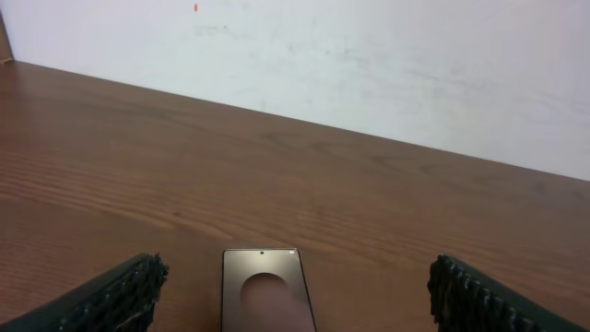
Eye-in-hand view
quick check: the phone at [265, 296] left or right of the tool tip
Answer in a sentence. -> The side of the gripper that the phone at [265, 296] is on is the left.
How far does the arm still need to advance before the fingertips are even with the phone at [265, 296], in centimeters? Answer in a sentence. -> Along where the gripper points, the separation between its tips and the phone at [265, 296] is 11.6 cm.
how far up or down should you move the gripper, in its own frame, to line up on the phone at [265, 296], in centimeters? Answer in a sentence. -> For the arm to point straight at the phone at [265, 296], its up/down shift in gripper coordinates is 14.8 cm down.
